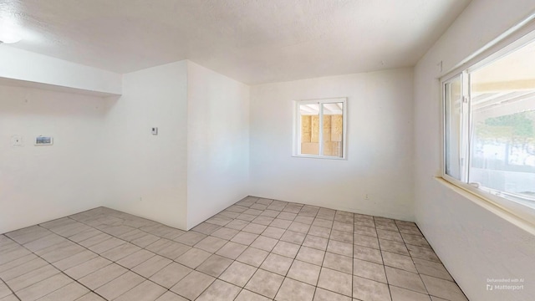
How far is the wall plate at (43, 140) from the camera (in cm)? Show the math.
Edge pixels: (35, 140), (53, 141)
Actual size ≈ 28.9 cm
Size in the image = √((53 − 35)² + (141 − 140)²) = 18 px
Focal length ≈ 190 px
Depth = focal length × actual size ÷ size in the image = 190 × 28.9 ÷ 18 = 305.1 cm
